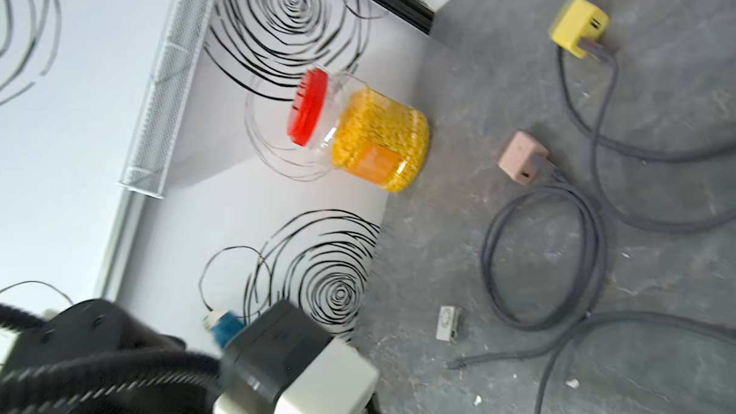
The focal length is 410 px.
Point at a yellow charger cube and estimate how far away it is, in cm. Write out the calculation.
Location: (581, 22)
Edges: (560, 13), (597, 40)
Size in the image = √((597 − 560)² + (40 − 13)²) = 46 px
Real size ≈ 4.6 cm
Distance = focal length × real size / size in the image = 410 × 4.6 / 46 = 41.0 cm
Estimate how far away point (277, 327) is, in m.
0.138
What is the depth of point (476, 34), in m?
0.624
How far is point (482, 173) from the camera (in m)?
0.519
